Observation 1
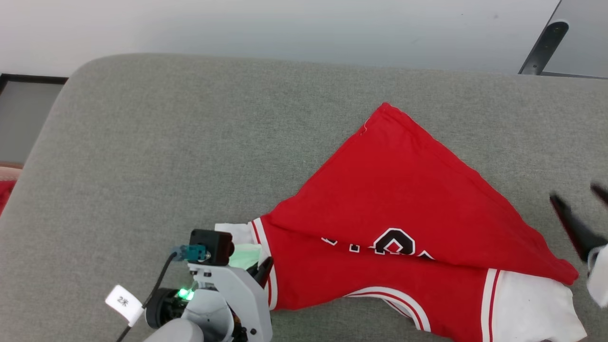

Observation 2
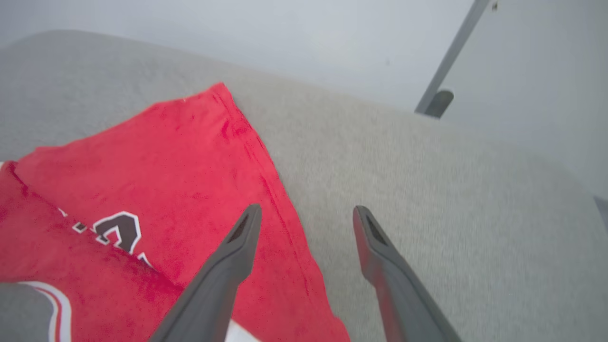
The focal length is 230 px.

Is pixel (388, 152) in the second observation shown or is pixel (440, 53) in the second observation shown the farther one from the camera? Pixel (440, 53) in the second observation shown.
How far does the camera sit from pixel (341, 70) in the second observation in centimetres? Approx. 54.7 cm.
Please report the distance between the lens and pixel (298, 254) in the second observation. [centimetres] Approx. 21.4 cm.
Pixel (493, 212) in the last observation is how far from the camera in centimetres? Approx. 26.7 cm.
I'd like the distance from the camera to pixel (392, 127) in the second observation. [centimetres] Approx. 32.5 cm.
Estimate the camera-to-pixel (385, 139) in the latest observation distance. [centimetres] Approx. 30.9 cm.
